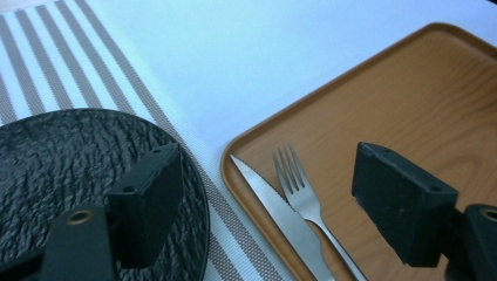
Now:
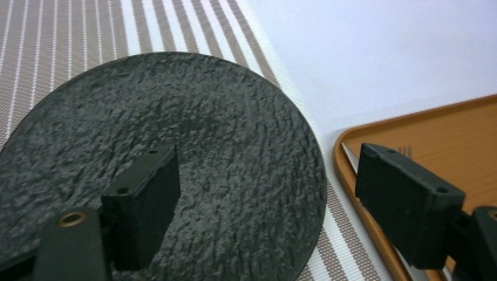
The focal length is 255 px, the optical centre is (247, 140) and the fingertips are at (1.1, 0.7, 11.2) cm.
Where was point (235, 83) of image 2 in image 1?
[105, 130]
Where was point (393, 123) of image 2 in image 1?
[278, 118]
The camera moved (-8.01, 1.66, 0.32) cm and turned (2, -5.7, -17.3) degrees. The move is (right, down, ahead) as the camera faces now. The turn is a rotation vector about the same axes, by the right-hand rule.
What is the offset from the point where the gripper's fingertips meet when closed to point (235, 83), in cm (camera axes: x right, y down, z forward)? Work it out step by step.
Same point in image 1: (105, 130)
Lens distortion: small
Without the rotation = (105, 130) rotated by (-2, 5.7, 17.3) degrees = (144, 103)
Parallax in x = 144 - 235 = -91 px
Pixels from centre = 144 - 247 = -103 px
Depth = (focal length × move right - pixels from centre × move ahead) / parallax = (255 × (-8.01) - (-103) × 0.32) / (-91) = (-2042.55 - (-32.96)) / (-91) = -2009.59 / (-91) = 22.1 cm
Right of the camera = (x - centre x) × depth / focal length = (235 - 247) × 22.1 / 255 = -1.0 cm
Down from the camera = (y - centre y) × depth / focal length = (83 - 140) × 22.1 / 255 = -4.9 cm
From the fingertips = (right, down, depth) - fingertips = (-1.0, -4.9, 22.1) - (1.1, 0.7, 11.2) = (-2.1, -5.6, 10.9) cm
Would closing now pinch that exact spot? no
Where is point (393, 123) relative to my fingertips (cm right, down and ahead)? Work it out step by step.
Same point in image 1: (278, 118)
Lens distortion: small
Without the rotation = (278, 118) rotated by (-2, 5.7, 17.3) degrees = (308, 141)
Parallax in x = 308 - 393 = -85 px
Pixels from centre = 308 - 247 = 61 px
Depth = (focal length × move right - pixels from centre × move ahead) / parallax = (255 × (-8.01) - 61 × 0.32) / (-85) = (-2042.55 - 19.52) / (-85) = -2062.07 / (-85) = 24.3 cm
Right of the camera = (x - centre x) × depth / focal length = (393 - 247) × 24.3 / 255 = 13.9 cm
Down from the camera = (y - centre y) × depth / focal length = (123 - 140) × 24.3 / 255 = -1.6 cm
From the fingertips = (right, down, depth) - fingertips = (13.9, -1.6, 24.3) - (1.1, 0.7, 11.2) = (12.8, -2.3, 13.1) cm
Would closing now pinch that exact spot? no
